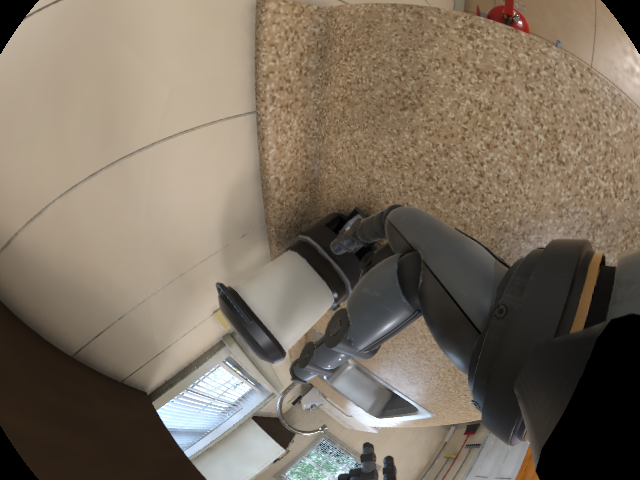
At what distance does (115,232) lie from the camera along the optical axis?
0.17m

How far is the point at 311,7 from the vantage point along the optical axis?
162 mm

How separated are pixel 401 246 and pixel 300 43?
0.26 meters

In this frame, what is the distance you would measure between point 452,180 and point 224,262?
33.0 cm

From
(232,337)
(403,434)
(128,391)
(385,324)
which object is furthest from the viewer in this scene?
(403,434)

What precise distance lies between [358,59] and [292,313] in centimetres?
30.0

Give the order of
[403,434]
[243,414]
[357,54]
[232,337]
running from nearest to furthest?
[357,54]
[232,337]
[243,414]
[403,434]

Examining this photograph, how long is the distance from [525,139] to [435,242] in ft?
0.57

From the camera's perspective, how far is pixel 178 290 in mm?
274

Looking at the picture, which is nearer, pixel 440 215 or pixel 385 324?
pixel 385 324

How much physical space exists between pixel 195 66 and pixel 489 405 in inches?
11.33

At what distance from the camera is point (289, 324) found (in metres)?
0.23

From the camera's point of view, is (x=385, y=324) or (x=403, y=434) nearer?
(x=385, y=324)

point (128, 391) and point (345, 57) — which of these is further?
point (128, 391)

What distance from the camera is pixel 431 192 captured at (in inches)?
8.87

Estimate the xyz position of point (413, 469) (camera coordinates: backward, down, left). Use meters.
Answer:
(-1.664, 3.119, -1.270)

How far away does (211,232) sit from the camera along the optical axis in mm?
279

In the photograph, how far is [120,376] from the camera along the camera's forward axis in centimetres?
22.1

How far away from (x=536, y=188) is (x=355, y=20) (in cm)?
25.7

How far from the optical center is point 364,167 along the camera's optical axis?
27.1 centimetres

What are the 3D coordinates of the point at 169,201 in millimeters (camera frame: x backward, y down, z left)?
(-207, -43, 168)

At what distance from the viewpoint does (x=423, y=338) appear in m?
0.35

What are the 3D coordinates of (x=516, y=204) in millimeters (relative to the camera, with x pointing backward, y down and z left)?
(-159, -35, -195)
